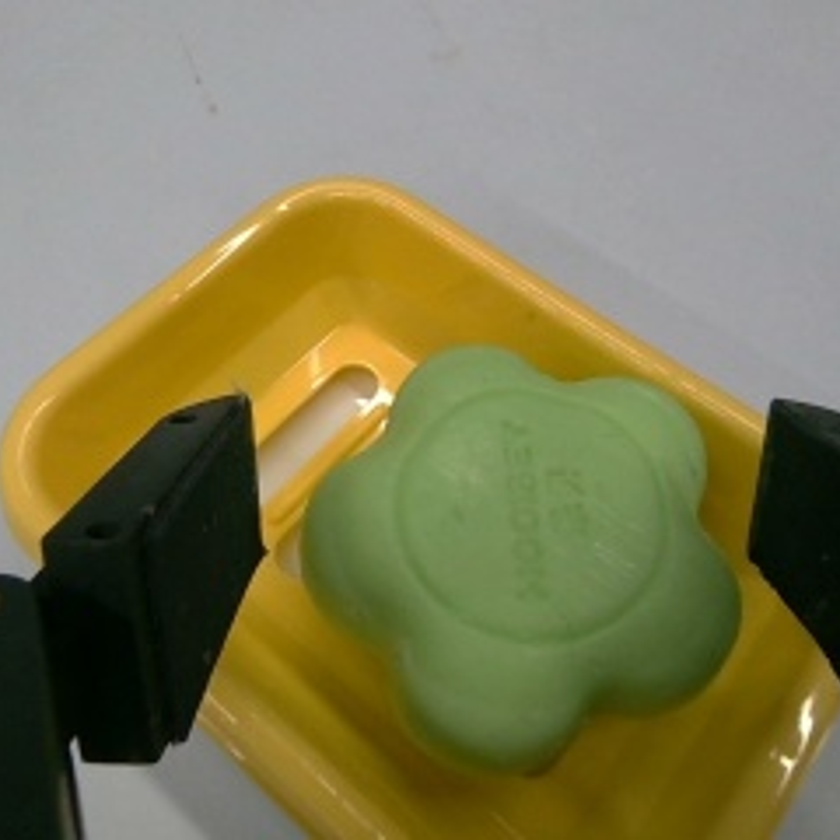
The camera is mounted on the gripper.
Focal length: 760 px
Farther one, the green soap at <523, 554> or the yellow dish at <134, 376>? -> The yellow dish.
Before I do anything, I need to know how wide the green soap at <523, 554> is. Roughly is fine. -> 0.06m.
